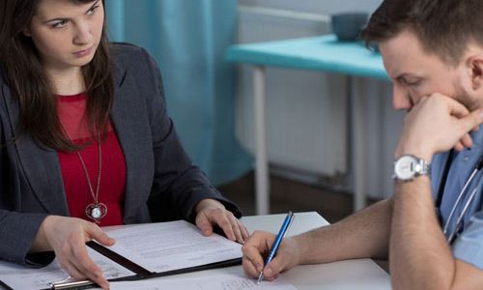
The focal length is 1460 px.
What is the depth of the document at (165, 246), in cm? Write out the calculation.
Endpoints: (117, 253), (238, 243)
True size ≈ 28.4 cm
Size in the image = √((238 − 117)² + (253 − 243)²) = 121 px
Distance = focal length × true size ÷ size in the image = 1460 × 28.4 ÷ 121 = 342.7 cm
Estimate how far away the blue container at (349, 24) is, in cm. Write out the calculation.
Endpoints: (330, 18), (368, 18)
True size ≈ 14.9 cm
Size in the image = 368 − 330 = 38 px
Distance = focal length × true size ÷ size in the image = 1460 × 14.9 ÷ 38 = 572.5 cm
